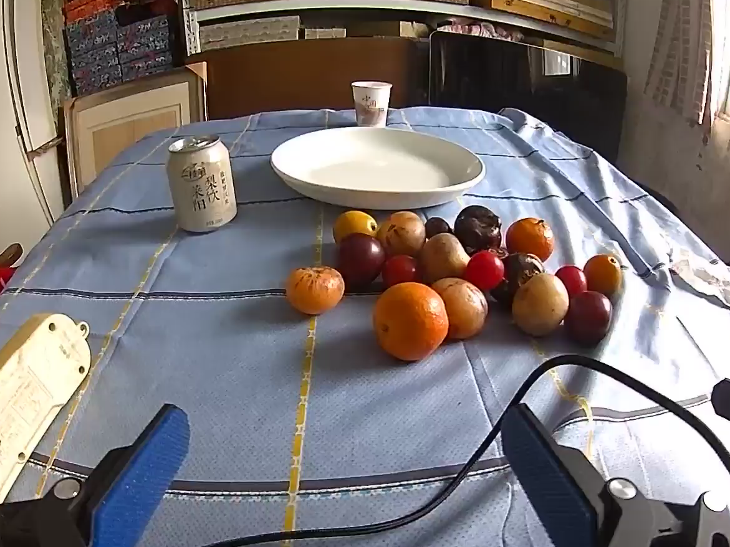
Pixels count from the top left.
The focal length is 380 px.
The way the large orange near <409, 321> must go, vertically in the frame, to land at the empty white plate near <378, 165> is up.
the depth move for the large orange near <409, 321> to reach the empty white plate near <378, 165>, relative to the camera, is farther
